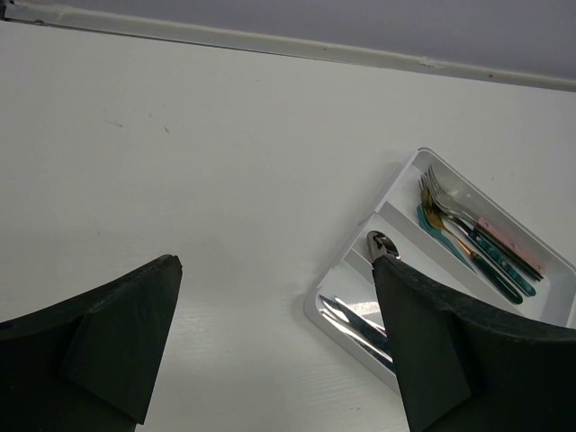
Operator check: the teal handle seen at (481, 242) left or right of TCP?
Right
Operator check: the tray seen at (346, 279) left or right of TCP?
Right
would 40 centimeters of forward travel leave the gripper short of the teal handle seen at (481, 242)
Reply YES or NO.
NO
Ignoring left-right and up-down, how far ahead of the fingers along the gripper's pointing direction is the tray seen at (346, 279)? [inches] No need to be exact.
5 inches
